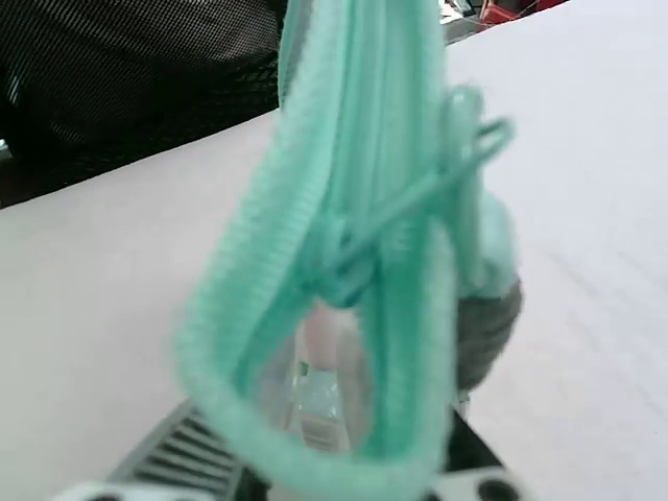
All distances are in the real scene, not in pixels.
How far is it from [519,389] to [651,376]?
67mm

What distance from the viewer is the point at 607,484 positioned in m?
0.211

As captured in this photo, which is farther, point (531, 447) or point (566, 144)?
point (566, 144)

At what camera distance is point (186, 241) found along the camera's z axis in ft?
1.039

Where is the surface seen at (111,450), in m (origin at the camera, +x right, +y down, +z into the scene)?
(-0.115, 0.101, 0.242)

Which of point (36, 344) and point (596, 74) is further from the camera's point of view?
point (596, 74)

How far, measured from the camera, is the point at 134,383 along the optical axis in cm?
26.2

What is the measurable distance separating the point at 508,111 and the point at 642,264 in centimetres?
15.0

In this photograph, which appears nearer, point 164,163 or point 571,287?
point 571,287

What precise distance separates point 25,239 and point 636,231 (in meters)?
0.403

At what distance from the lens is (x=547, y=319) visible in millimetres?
260

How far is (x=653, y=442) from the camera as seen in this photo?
0.220 meters

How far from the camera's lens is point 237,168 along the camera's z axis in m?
0.352

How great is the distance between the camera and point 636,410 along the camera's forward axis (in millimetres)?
229

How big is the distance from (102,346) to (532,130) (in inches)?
12.70

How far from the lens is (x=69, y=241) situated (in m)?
0.327

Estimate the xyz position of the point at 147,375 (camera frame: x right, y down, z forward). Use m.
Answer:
(-0.105, 0.069, 0.264)

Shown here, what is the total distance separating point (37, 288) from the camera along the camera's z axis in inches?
12.07

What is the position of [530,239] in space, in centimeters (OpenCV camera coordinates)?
(12.1, -0.8, 29.2)

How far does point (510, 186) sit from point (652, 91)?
153 millimetres

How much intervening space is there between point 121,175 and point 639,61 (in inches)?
16.55
